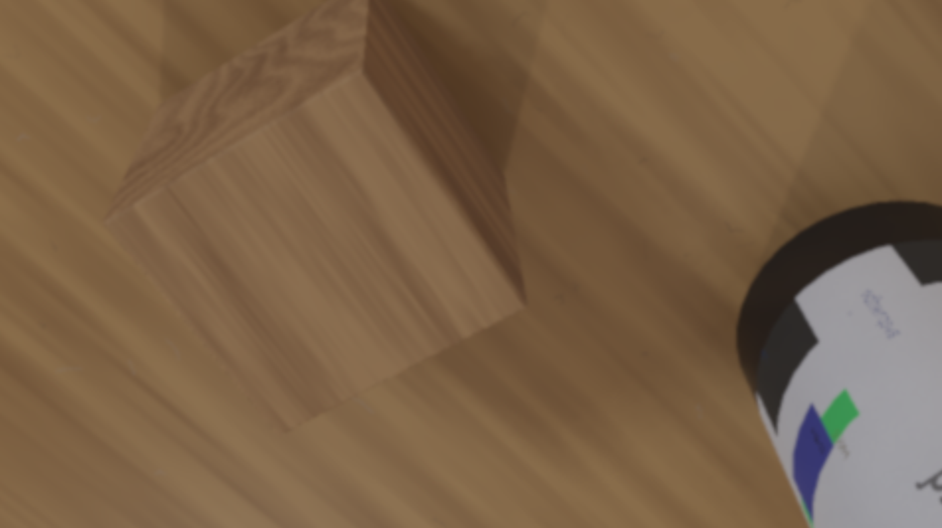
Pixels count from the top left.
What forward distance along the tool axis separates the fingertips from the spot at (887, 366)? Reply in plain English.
5.8 cm or so.
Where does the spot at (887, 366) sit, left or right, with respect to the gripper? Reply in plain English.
Right, judging by the image.
